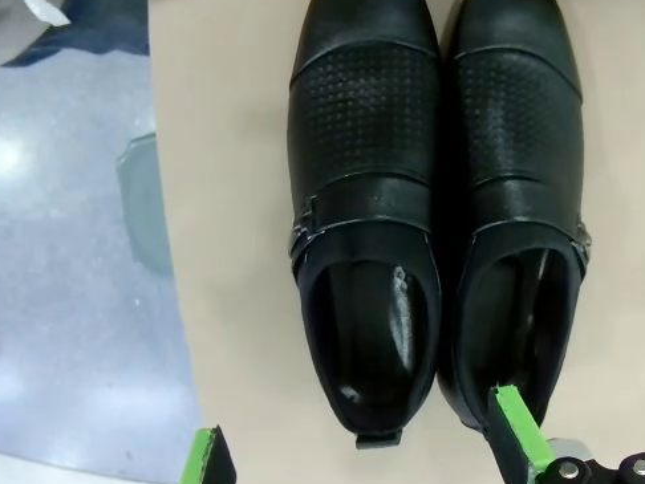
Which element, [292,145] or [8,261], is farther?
[8,261]

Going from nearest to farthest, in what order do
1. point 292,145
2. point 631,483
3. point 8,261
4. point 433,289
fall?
point 631,483
point 433,289
point 292,145
point 8,261

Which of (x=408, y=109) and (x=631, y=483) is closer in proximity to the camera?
(x=631, y=483)

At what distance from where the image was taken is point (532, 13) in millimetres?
229

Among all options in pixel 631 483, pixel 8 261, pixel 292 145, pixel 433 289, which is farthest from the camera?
pixel 8 261

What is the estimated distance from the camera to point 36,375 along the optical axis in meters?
1.460

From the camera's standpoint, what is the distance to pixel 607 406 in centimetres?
32.1

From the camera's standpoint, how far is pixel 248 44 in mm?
282

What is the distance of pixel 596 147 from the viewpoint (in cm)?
27.5

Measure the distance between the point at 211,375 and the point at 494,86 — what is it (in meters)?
0.275

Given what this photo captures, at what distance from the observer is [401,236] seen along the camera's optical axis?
20.7cm

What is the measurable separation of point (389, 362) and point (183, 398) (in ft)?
4.313

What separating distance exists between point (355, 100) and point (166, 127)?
0.445ft

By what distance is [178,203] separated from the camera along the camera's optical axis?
0.312 meters

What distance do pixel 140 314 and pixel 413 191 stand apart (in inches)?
50.33

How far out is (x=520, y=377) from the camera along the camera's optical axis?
0.241m

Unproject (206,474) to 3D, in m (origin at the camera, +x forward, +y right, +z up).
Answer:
(0.115, -0.031, -0.061)

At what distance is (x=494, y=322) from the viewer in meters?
0.229

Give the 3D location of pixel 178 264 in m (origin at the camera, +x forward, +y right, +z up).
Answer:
(0.323, -0.100, -0.015)

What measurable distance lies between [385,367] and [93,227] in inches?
49.31

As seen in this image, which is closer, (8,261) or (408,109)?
(408,109)

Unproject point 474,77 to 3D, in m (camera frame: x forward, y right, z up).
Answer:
(0.236, 0.079, 0.088)

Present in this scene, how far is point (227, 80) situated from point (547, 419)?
1.112 feet
